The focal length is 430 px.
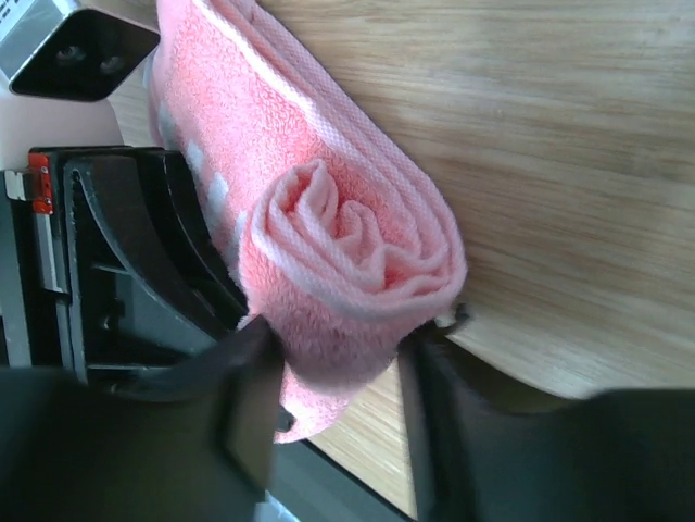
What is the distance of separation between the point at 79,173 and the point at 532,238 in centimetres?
14.0

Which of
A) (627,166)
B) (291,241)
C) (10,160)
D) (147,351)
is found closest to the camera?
(627,166)

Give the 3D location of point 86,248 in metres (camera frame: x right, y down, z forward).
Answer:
(-0.091, -0.004, 0.145)

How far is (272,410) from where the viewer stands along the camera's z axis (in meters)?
0.11

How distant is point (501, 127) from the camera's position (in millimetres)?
107

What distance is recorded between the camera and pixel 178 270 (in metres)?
0.18

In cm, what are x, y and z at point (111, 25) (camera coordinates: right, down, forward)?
(-8.0, -7.9, 14.1)

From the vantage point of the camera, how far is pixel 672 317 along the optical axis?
100mm

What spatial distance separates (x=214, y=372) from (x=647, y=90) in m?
0.10

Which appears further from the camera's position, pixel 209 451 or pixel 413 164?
pixel 413 164

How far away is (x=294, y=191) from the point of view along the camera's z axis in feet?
0.41

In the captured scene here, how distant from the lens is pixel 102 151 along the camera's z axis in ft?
0.49

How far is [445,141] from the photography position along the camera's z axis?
0.390 feet

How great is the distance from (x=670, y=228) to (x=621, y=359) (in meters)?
0.04

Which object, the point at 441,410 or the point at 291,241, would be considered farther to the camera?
the point at 291,241

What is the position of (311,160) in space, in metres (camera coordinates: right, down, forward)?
(-0.012, -0.032, 0.135)

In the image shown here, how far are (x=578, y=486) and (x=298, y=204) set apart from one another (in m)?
0.10

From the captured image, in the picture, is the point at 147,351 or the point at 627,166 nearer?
the point at 627,166

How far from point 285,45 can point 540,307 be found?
111mm

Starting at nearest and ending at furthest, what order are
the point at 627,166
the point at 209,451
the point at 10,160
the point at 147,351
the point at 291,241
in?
the point at 209,451 < the point at 627,166 < the point at 291,241 < the point at 10,160 < the point at 147,351

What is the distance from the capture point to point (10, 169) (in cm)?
13.8

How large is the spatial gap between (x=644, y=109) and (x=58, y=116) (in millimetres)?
184

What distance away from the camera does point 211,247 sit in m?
0.18
